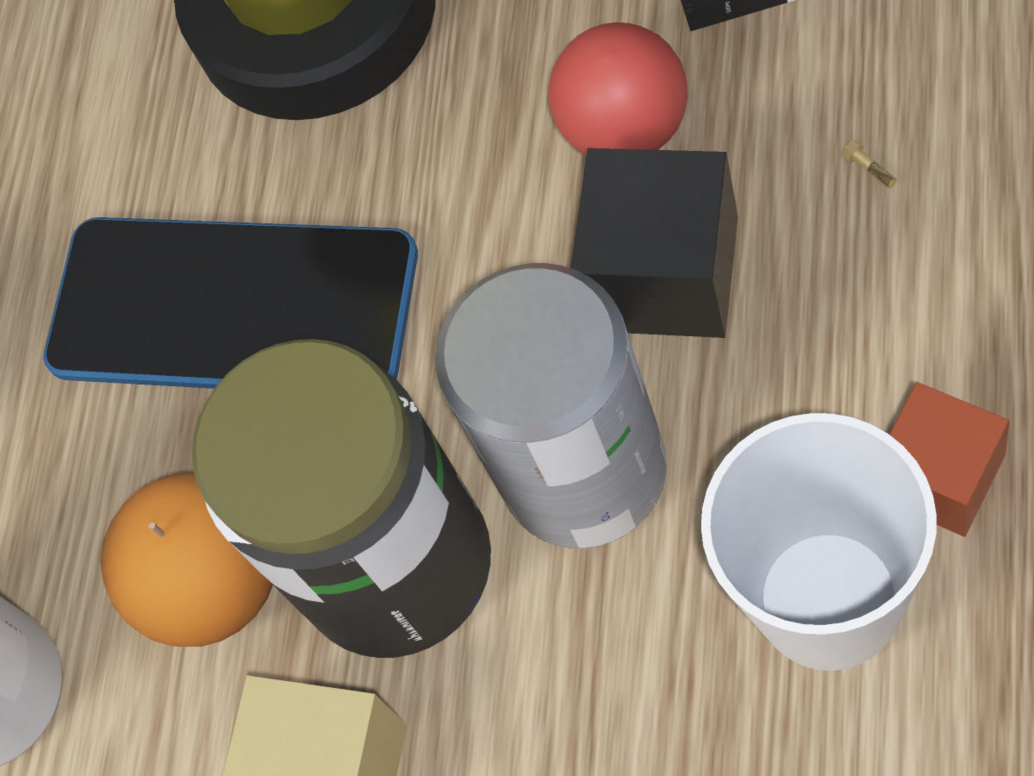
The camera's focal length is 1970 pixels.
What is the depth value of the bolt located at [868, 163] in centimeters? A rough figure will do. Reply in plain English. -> That's 79 centimeters.
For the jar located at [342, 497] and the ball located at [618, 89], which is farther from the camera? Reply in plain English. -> I'd go with the ball.
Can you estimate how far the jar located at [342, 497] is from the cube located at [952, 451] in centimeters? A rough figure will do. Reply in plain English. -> Straight line: 23 centimeters.
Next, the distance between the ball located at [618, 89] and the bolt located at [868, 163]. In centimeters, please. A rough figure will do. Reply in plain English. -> It comes to 11 centimeters.
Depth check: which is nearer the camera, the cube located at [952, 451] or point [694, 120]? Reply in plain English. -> Going with the cube located at [952, 451].
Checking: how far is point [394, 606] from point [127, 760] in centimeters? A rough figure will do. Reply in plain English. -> They're about 14 centimeters apart.
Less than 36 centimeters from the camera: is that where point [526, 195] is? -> no
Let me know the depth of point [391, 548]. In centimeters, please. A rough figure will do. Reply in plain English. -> Point [391, 548] sits about 66 centimeters away.
